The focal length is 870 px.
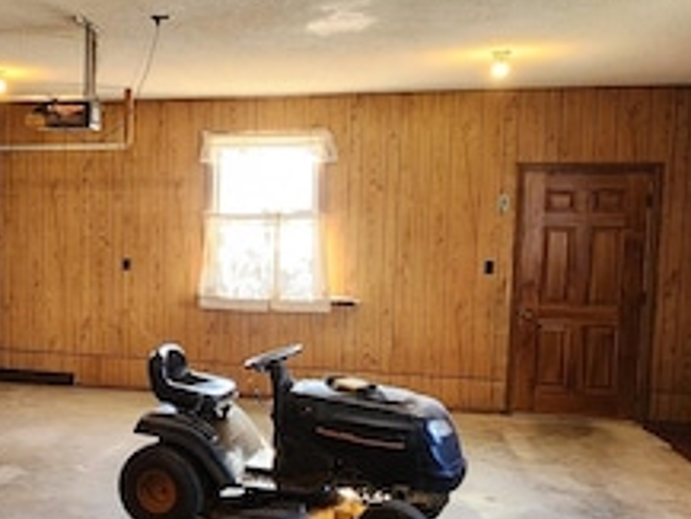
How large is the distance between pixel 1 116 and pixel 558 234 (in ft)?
14.9

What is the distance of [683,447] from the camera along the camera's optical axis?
21.2ft

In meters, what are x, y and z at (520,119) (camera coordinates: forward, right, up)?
(7.08, 1.17, 1.02)

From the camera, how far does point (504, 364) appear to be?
7.20 metres

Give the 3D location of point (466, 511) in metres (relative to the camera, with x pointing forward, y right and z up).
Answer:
(4.72, 0.54, -1.26)

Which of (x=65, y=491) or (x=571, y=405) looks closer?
(x=65, y=491)

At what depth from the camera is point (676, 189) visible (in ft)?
23.4

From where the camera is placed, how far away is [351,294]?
717cm

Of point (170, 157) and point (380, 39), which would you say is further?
point (170, 157)

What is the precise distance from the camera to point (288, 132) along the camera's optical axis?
7084 millimetres

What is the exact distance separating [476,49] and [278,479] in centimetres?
279

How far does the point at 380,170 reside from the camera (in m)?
7.11

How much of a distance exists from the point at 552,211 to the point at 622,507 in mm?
2665

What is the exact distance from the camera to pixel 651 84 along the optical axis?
7.00 meters

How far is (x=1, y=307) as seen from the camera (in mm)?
7224

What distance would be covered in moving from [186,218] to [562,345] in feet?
9.75

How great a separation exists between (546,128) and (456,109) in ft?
2.05

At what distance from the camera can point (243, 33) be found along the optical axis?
4687 mm

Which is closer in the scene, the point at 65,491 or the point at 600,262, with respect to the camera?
the point at 65,491

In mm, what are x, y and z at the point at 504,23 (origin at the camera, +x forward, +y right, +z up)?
(4795, 717, 1171)

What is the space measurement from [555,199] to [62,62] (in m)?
3.78
